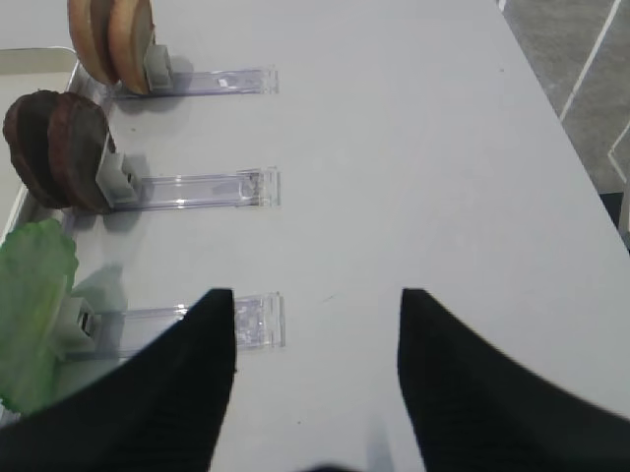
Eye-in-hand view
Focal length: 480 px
What distance is there between pixel (508, 59) and pixel (138, 291)? Use centimeters. Number only.
44
Quick one: depth of pixel (508, 176)? Use centimeters. Number only.
42
From where this photo was taken, how far away is pixel (138, 291)? Use centimeters. Number only.
36
Give me the direct distance from pixel (508, 176) to pixel (110, 388). Use centimeters. Number only.
41
distance from pixel (380, 143) to pixel (32, 86)? Use centimeters. Number only.
36
Pixel (508, 59) further away than pixel (568, 40)?
no
